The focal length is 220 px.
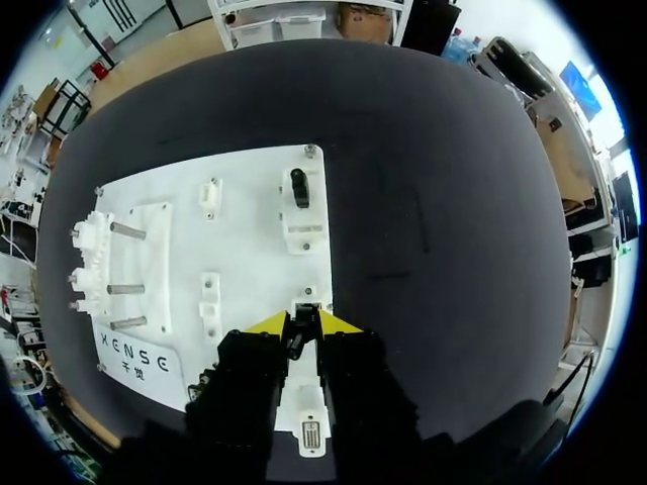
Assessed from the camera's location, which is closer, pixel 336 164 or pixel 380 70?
pixel 336 164

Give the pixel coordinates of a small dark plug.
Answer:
[301,338]

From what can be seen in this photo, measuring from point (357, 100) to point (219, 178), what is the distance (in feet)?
0.532

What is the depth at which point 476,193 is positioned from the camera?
0.569ft

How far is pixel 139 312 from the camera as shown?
0.142 meters

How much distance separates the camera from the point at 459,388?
138mm

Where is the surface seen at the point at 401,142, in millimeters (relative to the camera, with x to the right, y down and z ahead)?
(89, -92, 183)

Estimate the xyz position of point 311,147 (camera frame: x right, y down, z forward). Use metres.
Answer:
(0.000, -0.073, 0.165)

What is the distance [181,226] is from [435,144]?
26.0 cm

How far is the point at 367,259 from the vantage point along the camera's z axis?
164 millimetres

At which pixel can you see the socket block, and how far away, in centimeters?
[308, 293], 15.0 centimeters

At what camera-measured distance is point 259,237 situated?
0.160 m

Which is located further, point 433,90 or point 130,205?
point 433,90

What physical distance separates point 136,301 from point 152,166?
0.486ft

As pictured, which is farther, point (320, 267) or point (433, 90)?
point (433, 90)

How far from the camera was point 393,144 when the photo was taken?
18.3cm

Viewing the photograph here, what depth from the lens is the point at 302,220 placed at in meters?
0.141

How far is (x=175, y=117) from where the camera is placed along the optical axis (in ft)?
0.644

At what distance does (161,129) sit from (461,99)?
40.4 cm
